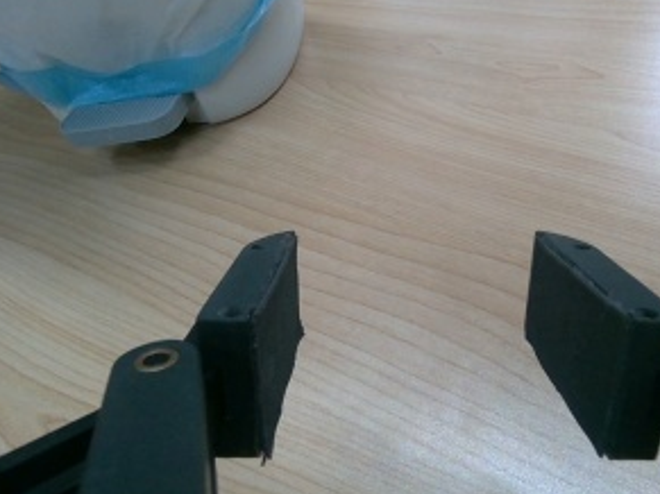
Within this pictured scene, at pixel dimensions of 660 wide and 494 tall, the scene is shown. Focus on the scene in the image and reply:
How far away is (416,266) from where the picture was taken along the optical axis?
0.670 ft

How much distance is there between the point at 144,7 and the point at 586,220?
0.739 feet

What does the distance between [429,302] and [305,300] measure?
0.168 feet

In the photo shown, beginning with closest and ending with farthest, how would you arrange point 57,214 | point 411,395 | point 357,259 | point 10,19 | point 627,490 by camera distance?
1. point 627,490
2. point 411,395
3. point 357,259
4. point 10,19
5. point 57,214

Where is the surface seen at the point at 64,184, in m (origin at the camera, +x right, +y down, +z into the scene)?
(-0.151, -0.036, 0.294)

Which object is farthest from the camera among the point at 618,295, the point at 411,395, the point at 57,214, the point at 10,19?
the point at 57,214

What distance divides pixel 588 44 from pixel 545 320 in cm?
26.0

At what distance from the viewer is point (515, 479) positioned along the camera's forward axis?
0.476 ft

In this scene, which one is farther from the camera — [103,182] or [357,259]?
[103,182]

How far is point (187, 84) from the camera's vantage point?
0.894ft

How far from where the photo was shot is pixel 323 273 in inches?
8.35

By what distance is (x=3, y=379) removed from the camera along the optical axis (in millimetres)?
210

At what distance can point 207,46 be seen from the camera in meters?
0.261

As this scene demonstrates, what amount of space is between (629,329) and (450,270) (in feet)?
0.433

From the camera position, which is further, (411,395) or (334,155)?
(334,155)

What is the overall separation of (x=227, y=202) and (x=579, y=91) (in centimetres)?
19.8

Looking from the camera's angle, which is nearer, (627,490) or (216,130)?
(627,490)

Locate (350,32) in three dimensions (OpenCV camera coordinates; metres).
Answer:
(0.015, -0.154, 0.351)

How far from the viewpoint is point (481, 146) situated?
0.803 ft

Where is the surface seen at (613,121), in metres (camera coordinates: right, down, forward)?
(0.144, -0.064, 0.237)

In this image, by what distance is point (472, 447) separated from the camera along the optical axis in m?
0.154

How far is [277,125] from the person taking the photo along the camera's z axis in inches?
11.49

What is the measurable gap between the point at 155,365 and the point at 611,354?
67 millimetres
